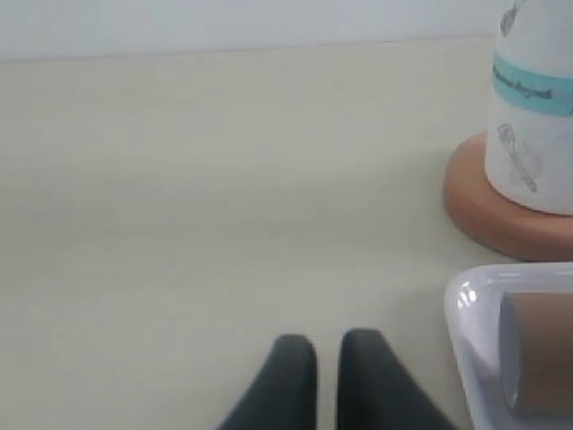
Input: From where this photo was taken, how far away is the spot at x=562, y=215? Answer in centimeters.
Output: The depth is 42 centimeters.
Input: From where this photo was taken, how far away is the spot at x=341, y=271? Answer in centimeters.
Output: The depth is 42 centimeters.
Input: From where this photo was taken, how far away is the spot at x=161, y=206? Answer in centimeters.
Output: The depth is 48 centimeters.
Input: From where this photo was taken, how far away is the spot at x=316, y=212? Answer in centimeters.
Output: The depth is 47 centimeters.
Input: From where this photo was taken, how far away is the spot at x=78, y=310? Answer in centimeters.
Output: The depth is 40 centimeters.
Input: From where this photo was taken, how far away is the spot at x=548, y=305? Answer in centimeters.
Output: The depth is 32 centimeters.
